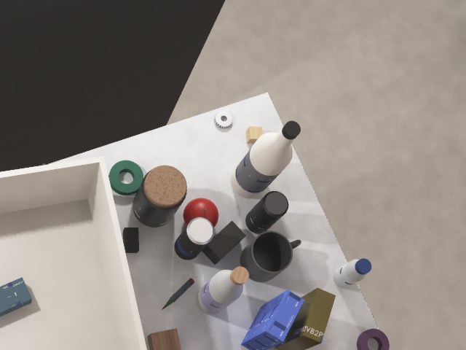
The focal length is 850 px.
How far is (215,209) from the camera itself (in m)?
1.691

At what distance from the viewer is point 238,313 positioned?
1692mm

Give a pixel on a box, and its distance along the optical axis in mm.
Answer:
(309, 321), 1539 mm

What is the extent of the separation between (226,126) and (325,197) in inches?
44.50

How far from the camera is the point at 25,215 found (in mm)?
1646

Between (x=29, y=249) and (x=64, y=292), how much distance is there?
108 mm

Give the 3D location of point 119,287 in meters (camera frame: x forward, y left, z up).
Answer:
(1.500, 0.200, -0.199)

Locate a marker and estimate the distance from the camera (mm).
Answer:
(180, 292), 1664 mm

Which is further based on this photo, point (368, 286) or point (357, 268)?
point (368, 286)

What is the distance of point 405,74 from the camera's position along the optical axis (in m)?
3.119

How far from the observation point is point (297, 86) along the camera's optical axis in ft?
9.806

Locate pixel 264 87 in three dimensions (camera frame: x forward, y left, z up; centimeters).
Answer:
(295.4, -11.0, 30.3)

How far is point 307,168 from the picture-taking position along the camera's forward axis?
2894 millimetres

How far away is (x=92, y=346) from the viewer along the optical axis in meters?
1.597

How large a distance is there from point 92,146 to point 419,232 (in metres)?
1.171

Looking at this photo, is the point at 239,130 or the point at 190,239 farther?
the point at 239,130

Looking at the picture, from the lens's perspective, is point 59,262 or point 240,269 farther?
point 59,262

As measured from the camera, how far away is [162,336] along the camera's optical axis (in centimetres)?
159.8

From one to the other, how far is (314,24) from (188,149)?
145.6cm
